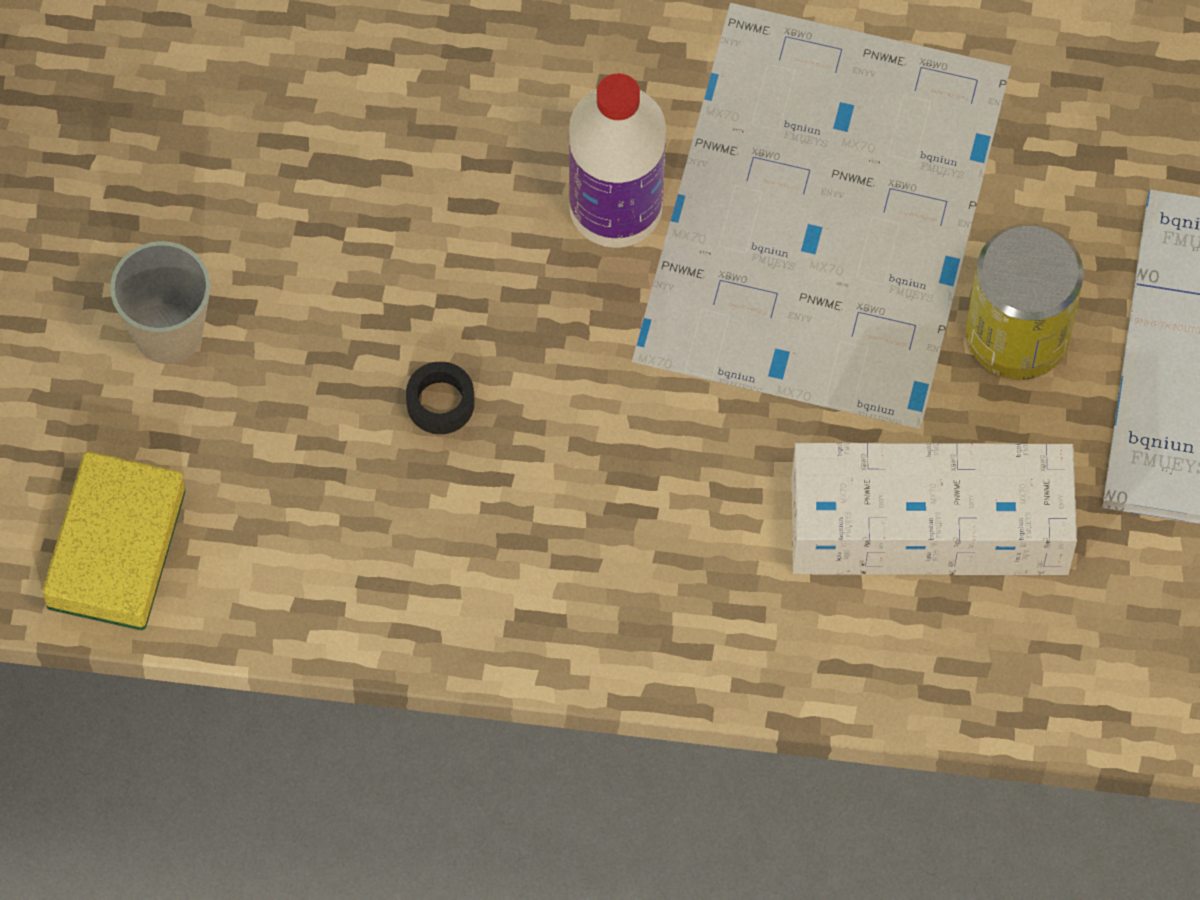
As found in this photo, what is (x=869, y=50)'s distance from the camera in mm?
3701

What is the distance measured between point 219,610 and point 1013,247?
605 millimetres

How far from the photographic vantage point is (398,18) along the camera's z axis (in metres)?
3.709

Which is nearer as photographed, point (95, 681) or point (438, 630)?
point (438, 630)

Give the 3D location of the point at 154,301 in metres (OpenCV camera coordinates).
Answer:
(-0.316, -0.105, 3.607)

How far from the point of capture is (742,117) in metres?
3.678

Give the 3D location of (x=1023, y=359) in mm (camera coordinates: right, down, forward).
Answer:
(297, -63, 3561)

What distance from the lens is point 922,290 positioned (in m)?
3.625

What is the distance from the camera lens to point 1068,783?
3.500 meters

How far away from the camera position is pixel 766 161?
3.665 metres

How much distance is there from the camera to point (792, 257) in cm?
363.5

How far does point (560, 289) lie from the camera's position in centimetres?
362.4

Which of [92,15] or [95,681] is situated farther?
[95,681]

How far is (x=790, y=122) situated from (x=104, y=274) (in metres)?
0.507

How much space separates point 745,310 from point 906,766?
353 mm

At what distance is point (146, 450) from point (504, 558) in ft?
0.870
